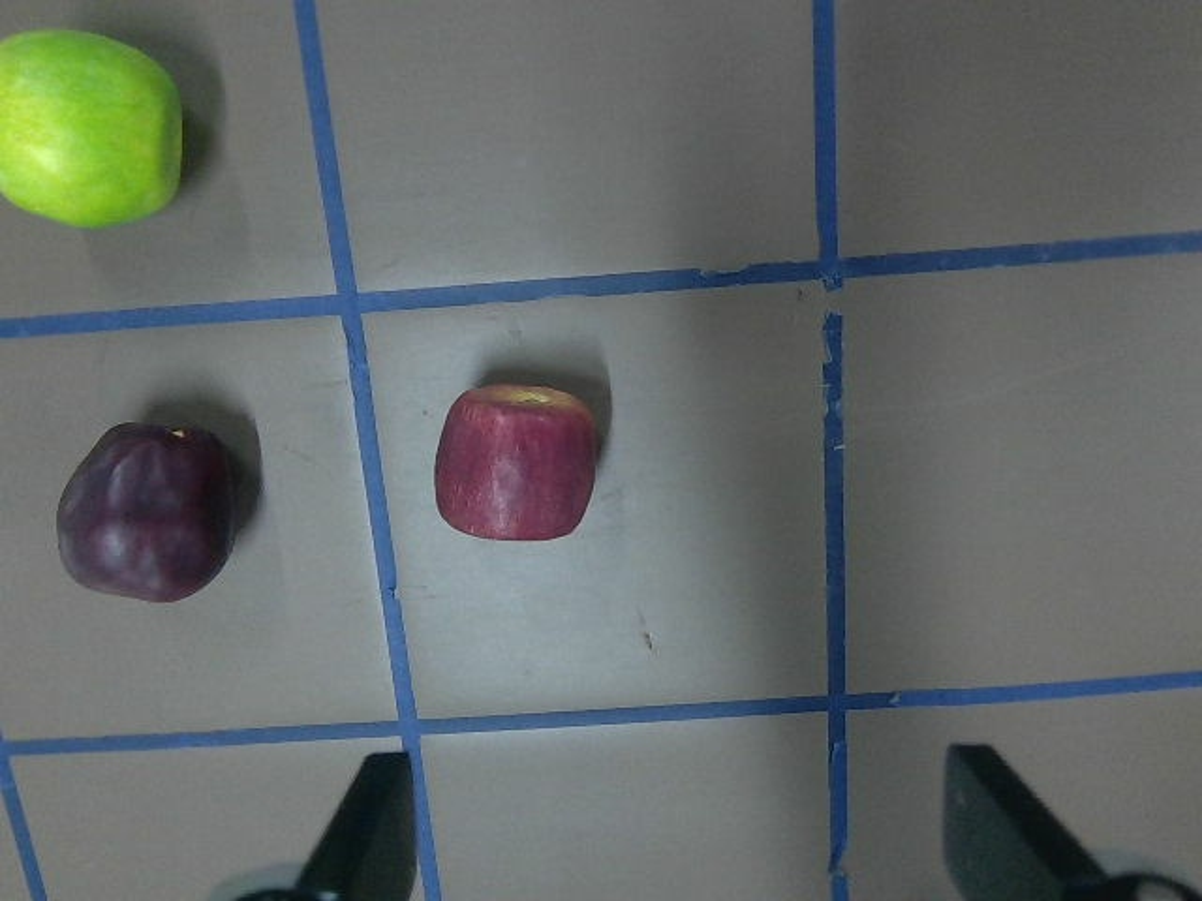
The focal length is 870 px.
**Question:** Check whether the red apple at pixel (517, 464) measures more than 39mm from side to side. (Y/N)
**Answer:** Y

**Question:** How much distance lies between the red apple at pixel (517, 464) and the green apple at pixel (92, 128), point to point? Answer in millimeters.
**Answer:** 221mm

